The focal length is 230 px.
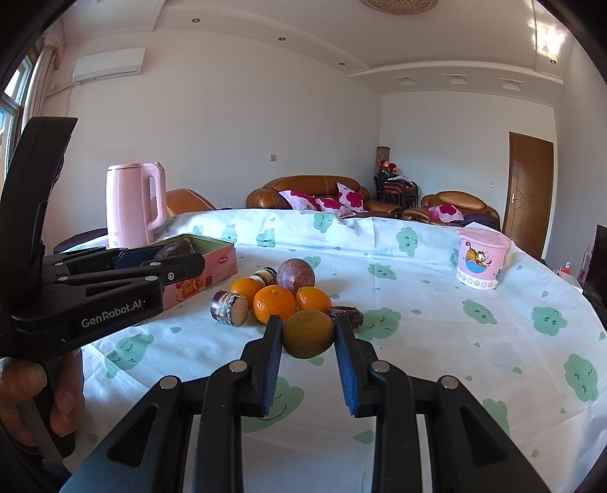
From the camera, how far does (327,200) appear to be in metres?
2.726

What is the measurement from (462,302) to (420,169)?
422.2 cm

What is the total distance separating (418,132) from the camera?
3457mm

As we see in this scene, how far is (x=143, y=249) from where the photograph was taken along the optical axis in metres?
0.154

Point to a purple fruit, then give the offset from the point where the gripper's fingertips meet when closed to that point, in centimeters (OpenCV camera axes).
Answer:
(296,275), offset (-1.2, -2.0, 13.7)

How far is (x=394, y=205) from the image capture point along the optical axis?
11.061 ft

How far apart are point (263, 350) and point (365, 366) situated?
3.8 cm

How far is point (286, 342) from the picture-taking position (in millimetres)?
105

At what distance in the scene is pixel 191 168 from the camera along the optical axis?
207.8 cm

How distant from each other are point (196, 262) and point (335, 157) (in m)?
3.684

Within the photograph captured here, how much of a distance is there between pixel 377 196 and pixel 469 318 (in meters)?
3.961

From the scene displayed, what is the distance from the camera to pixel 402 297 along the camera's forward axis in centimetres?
28.9

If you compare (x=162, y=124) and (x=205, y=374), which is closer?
(x=205, y=374)

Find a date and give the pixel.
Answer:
[349, 312]

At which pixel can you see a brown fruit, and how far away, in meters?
(308, 334), 0.103 meters

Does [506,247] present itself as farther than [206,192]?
No

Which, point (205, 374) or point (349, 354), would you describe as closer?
point (349, 354)

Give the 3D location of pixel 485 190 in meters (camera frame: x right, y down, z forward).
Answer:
(2.984, -1.185, 2.898)

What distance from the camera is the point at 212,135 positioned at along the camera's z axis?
83.19 inches

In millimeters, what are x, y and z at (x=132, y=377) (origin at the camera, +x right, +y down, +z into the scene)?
(-152, 102, 142)
